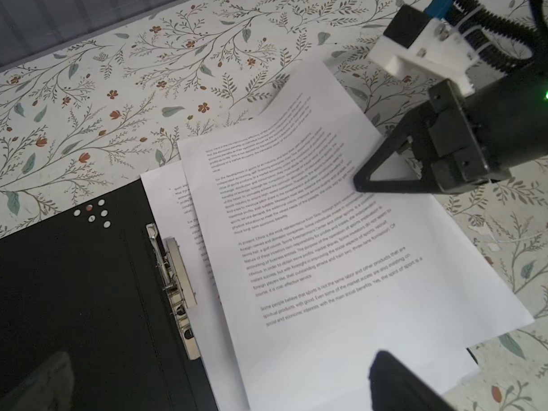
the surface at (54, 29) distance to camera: 45.9 centimeters
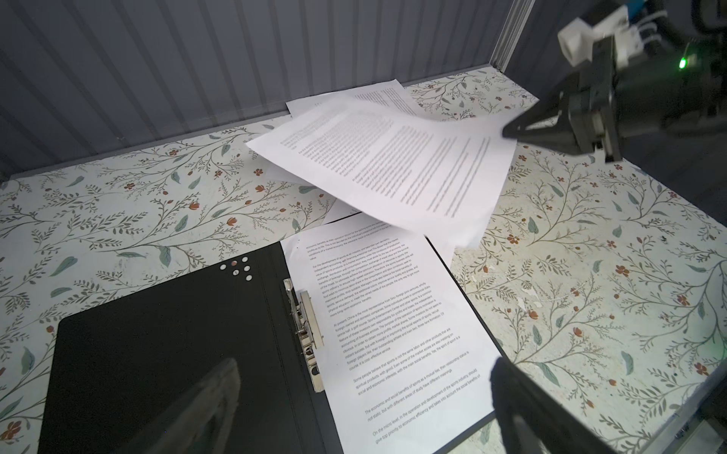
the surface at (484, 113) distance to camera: 61.2 centimeters
